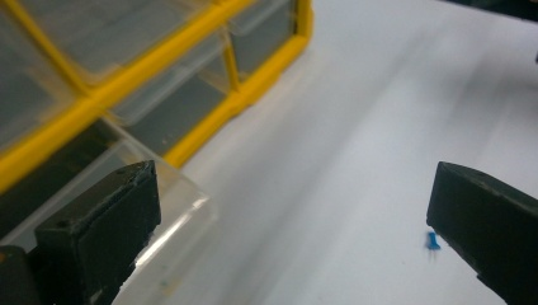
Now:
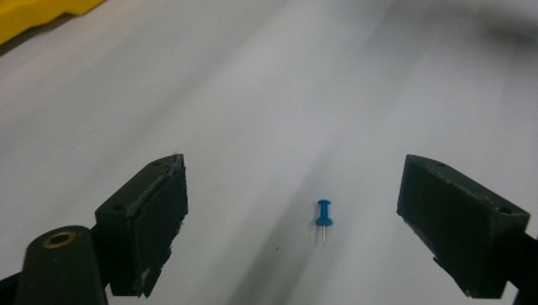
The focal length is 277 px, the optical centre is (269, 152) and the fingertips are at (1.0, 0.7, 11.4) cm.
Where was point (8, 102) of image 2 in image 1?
[225, 164]
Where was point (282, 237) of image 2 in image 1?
[405, 255]
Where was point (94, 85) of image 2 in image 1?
[271, 152]
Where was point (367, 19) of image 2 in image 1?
[449, 96]
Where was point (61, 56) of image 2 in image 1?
[248, 133]
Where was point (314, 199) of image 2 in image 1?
[424, 231]
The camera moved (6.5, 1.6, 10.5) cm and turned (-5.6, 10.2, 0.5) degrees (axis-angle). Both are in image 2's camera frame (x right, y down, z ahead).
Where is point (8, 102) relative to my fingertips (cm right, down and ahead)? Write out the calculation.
Same point in image 1: (225, 164)
Lens distortion: small
Corrected for the turn = (225, 164) rotated by (5.6, -10.2, -0.5) degrees = (172, 137)
Disparity in x = 172 - 8 = 164 px
Pixels from centre = 172 - 269 = -97 px
Depth = (focal length * move right - pixels from centre * move ahead) / disparity = (277 * 6.5 - (-97) * 10.5) / 164 = (1800.5 - (-1018.5)) / 164 = 2819 / 164 = 17.2 cm
Right of the camera: about -16.4 cm
Down from the camera: about -3.2 cm
Offset = (right, down, depth) - fingertips = (-16.4, -3.2, 17.2) - (1.0, 0.7, 11.4) = (-17.4, -3.9, 5.8) cm
Would closing now pinch that exact spot? no
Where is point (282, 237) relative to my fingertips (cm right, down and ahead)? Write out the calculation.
Same point in image 1: (405, 255)
Lens distortion: small
Corrected for the turn = (405, 255) rotated by (5.6, -10.2, -0.5) degrees = (346, 219)
Disparity in x = 346 - 282 = 64 px
Pixels from centre = 346 - 269 = 77 px
Depth = (focal length * move right - pixels from centre * move ahead) / disparity = (277 * 6.5 - 77 * 10.5) / 64 = (1800.5 - 808.5) / 64 = 992 / 64 = 15.5 cm
Right of the camera = (x - centre x) * depth / focal length = (282 - 269) * 15.5 / 277 = 0.7 cm
Down from the camera = (y - centre y) * depth / focal length = (237 - 152) * 15.5 / 277 = 4.8 cm
Offset = (right, down, depth) - fingertips = (0.7, 4.8, 15.5) - (1.0, 0.7, 11.4) = (-0.3, 4.1, 4.1) cm
Would closing now pinch that exact spot? no
